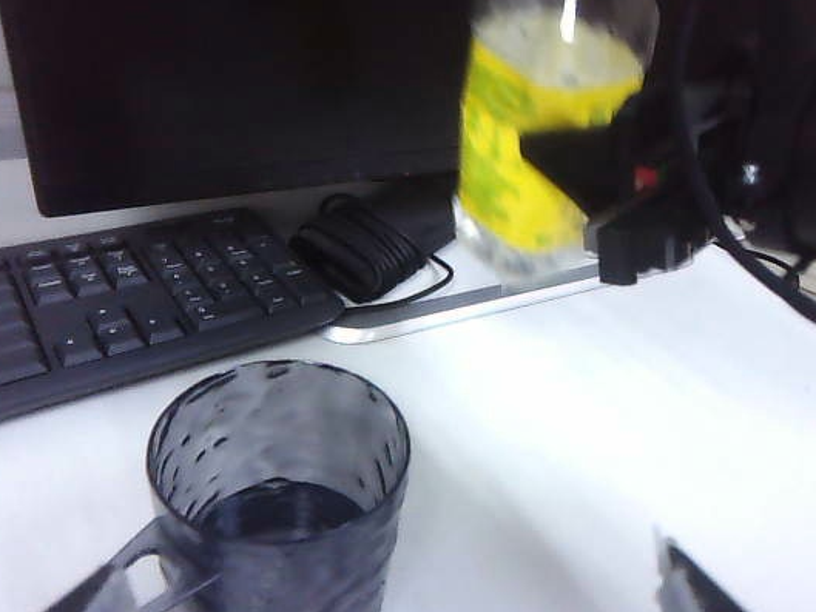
teleop check: sideways distance from claw to the cup, in mm? Roughly is fine.

left by 58

teleop check: sideways distance from claw to the bottle, in mm? Roughly is fine.

right by 46

teleop check: sideways distance from claw to the black keyboard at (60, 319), in mm? Roughly is fine.

left by 190

How far ahead, along the approach direction, is the bottle from the gripper fingers, in mm? Roughly is fine. Digits only.

205

how much further does the gripper need to advance to be level with the cup
I need it in mm. Roughly is fine. Digits only.

131

How far away does the black keyboard sit from the point where this was shot, in mm? Roughly is fine. Digits only.

349

